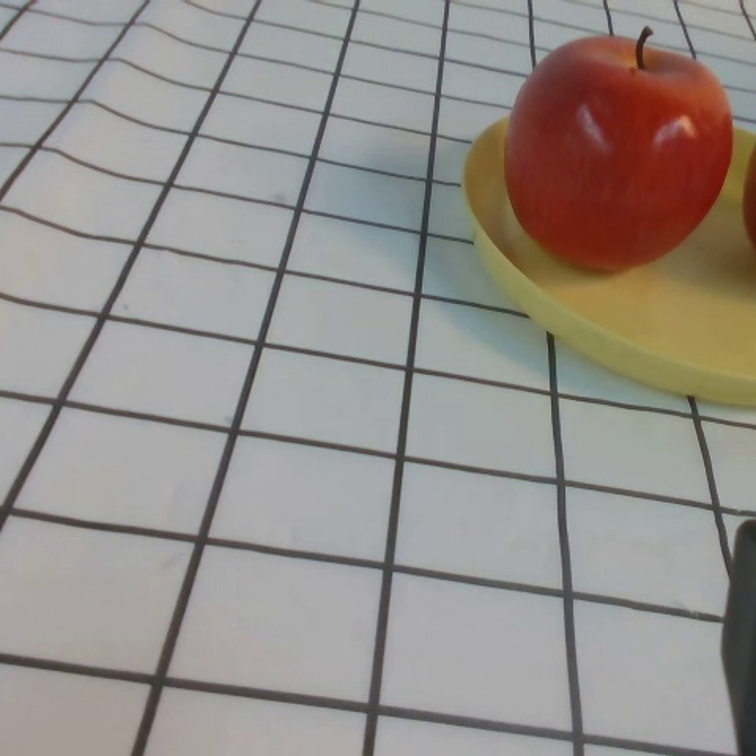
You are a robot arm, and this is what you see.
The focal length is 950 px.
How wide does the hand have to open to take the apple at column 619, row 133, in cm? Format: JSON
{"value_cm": 7.7}
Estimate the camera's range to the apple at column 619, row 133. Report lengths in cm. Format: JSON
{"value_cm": 30.7}
